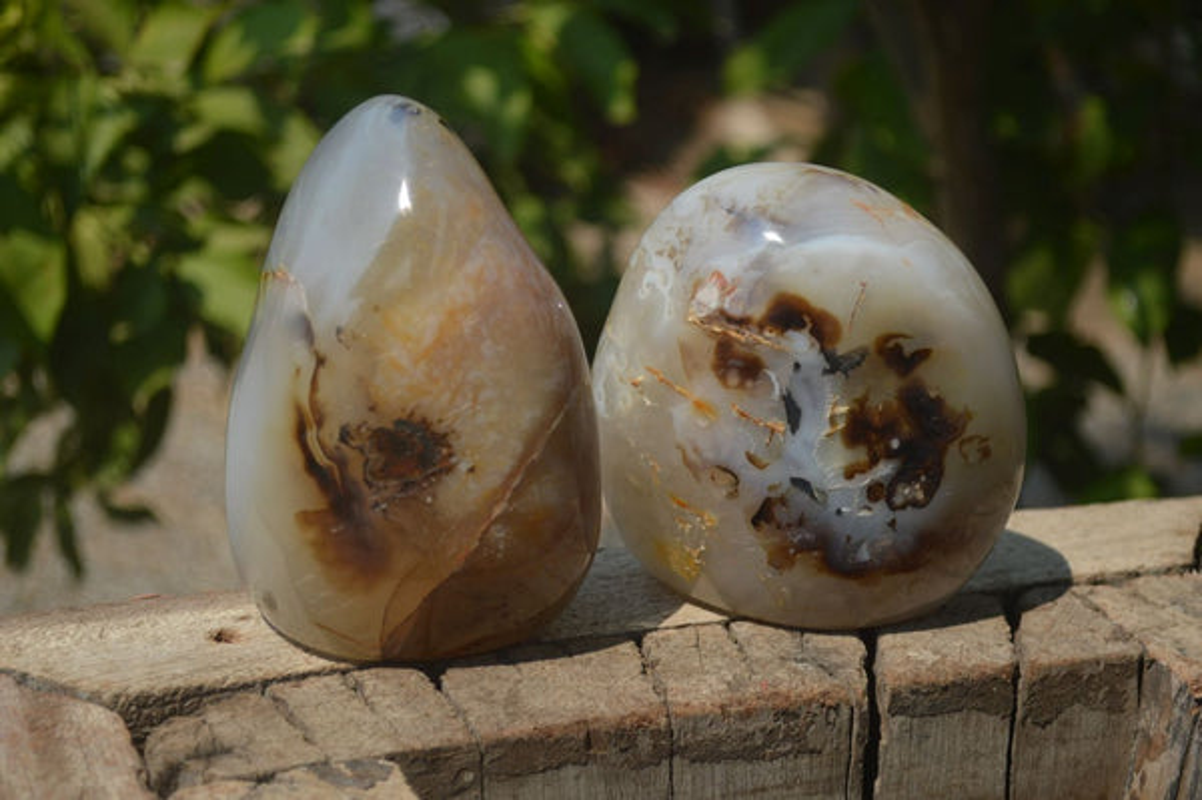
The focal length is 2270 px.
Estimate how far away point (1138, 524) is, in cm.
56.3
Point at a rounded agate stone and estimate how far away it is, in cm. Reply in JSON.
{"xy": [407, 410], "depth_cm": 45.3}
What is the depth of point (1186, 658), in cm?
49.4
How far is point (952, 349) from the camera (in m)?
0.47
